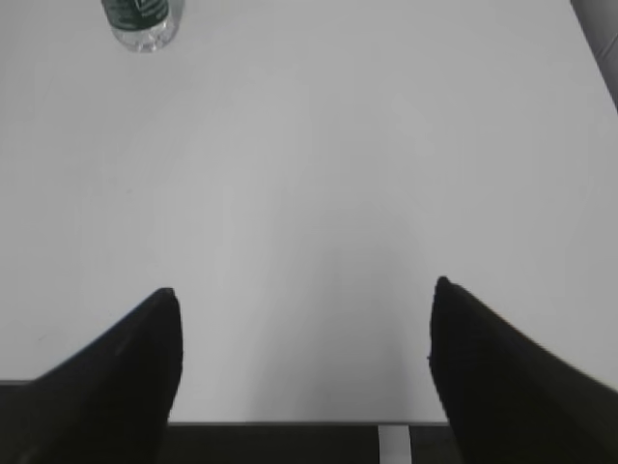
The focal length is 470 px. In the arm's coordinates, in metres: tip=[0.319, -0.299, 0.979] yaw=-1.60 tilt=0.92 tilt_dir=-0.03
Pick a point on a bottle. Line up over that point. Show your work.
Bottle: pixel (142, 24)
Where the gripper would land: (299, 408)
Gap right in the picture ≈ -0.146 m
Gap up in the picture ≈ 0.337 m
Picture right, in the arm's axes = (cos(yaw), sin(yaw)) = (cos(-1.60), sin(-1.60)) = (-0.029, -1.000)
Picture up, in the arm's axes = (-sin(yaw), cos(yaw)) = (1.000, -0.029)
Move = gap right · picture right + gap up · picture up = -0.146 · (-0.029, -1.000) + 0.337 · (1.000, -0.029) = (0.341, 0.136) m
Goal = tip + move = (0.319, -0.299) + (0.341, 0.136) = (0.660, -0.163) m
Length of the move = √(0.341² + 0.136²) = 0.367 m
Lined up already (within 0.02 m)? 0.367 ≥ 0.02, so no
